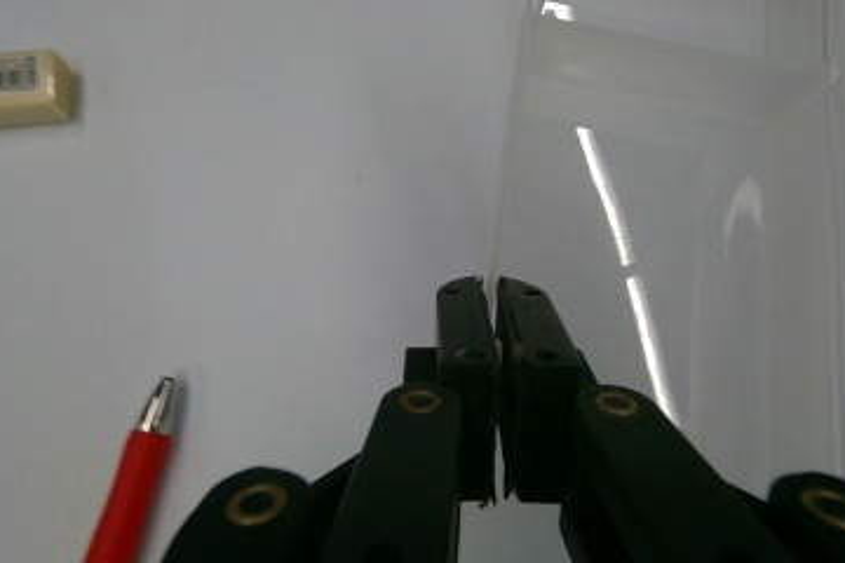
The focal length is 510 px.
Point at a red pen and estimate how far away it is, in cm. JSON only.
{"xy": [132, 482], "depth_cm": 14.0}
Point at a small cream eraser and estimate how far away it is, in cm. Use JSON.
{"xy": [8, 83], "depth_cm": 17.2}
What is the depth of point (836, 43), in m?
0.230
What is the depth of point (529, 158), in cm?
19.6
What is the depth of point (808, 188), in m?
0.204
